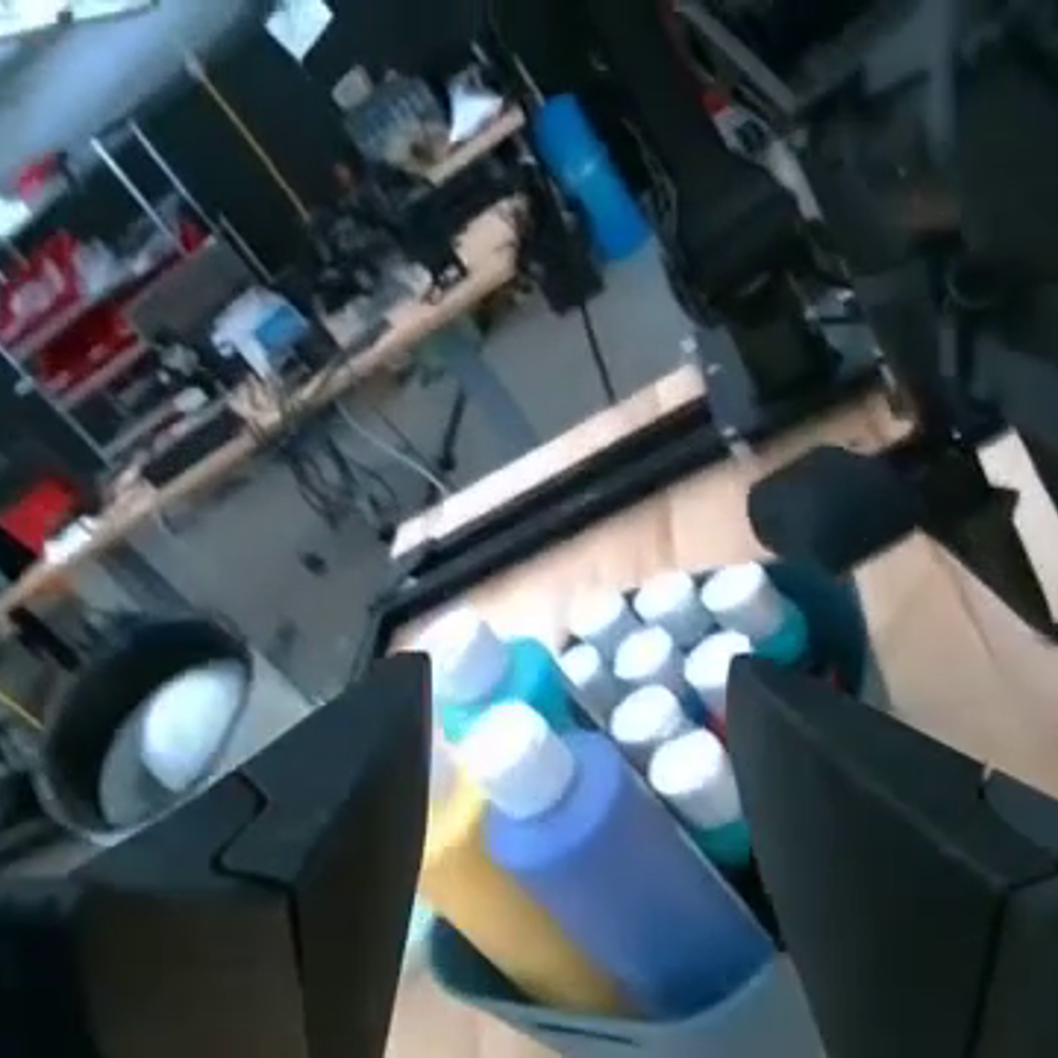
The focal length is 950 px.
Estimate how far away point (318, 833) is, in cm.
6.6
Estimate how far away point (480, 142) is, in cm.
357.4
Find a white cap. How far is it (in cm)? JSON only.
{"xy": [512, 753], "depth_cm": 27.2}
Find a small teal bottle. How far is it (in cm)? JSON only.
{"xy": [742, 598], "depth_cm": 36.8}
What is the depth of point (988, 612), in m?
0.422
